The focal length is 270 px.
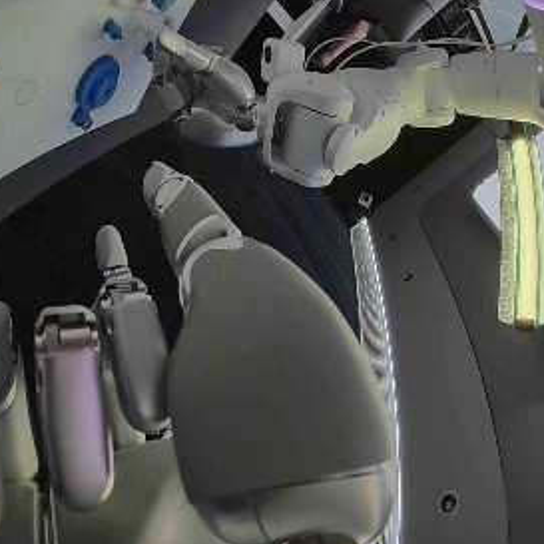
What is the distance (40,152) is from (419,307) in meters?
2.132

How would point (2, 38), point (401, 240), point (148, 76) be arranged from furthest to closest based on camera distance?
1. point (401, 240)
2. point (148, 76)
3. point (2, 38)

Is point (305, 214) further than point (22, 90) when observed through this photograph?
Yes

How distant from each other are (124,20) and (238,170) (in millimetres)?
1361

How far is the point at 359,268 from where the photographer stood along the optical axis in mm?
2592

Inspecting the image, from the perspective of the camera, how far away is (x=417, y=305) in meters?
1.880

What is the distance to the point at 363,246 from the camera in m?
2.733

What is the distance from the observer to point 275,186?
6.255 feet

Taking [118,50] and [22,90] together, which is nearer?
[22,90]

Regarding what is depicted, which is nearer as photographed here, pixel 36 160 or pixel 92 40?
pixel 92 40

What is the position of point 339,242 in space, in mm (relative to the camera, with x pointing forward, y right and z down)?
(2602, 653, -225)

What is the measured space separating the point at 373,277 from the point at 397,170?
1118 millimetres

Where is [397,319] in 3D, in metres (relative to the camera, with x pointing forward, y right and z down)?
(1.925, 0.934, 0.266)

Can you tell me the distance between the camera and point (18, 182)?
212 mm

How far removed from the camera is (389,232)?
8.597 ft

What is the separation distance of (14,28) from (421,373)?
1.919 metres

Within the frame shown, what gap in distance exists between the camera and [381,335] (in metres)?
1.926

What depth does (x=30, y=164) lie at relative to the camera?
21.7 cm

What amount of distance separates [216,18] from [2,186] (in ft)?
1.378

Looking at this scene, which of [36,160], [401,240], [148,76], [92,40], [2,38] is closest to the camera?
[2,38]

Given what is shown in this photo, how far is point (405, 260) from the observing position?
7.348ft

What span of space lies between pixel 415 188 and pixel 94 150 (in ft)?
10.047

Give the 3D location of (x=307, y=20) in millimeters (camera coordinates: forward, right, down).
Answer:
(1363, 292, -1161)
